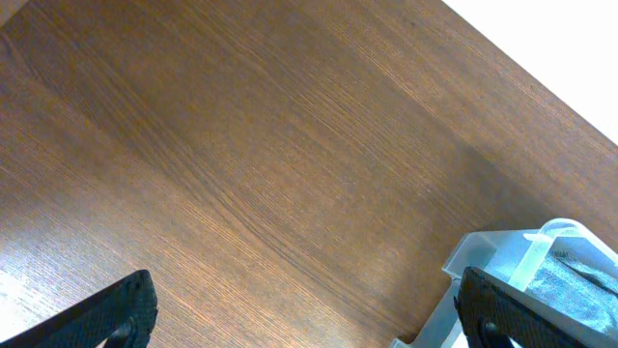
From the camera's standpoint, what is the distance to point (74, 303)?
1.137 feet

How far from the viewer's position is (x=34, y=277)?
0.34 meters

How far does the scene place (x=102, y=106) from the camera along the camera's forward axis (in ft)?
1.23

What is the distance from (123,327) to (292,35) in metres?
0.40

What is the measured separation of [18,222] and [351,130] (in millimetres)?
401

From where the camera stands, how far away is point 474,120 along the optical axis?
434 mm

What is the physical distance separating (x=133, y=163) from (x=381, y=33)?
14.32 inches

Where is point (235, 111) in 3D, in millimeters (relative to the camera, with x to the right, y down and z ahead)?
(-95, -79, 394)

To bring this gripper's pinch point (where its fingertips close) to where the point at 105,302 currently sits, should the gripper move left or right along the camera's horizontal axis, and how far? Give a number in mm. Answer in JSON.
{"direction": "left", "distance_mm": 47}

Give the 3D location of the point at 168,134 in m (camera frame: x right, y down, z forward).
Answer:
(-0.173, -0.049, 0.380)

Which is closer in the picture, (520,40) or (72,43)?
(72,43)

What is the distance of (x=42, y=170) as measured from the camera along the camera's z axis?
358mm

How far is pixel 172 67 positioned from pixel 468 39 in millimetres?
409

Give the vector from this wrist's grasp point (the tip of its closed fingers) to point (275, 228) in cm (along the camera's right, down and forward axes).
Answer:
(-4.2, 3.2, 28.8)

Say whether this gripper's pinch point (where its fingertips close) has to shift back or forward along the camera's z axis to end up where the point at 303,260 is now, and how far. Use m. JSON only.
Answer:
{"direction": "forward", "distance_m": 0.288}

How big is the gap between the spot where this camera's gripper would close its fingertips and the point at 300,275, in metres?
0.30

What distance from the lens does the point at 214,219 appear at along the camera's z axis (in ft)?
1.23

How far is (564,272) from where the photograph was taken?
0.30 metres

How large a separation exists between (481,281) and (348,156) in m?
0.33

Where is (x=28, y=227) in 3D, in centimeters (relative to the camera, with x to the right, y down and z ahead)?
(-31.8, 5.9, 34.9)

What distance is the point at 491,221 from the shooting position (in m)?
0.42

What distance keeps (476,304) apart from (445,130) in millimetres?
380

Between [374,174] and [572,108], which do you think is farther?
[572,108]

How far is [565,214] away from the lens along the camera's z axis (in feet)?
1.43
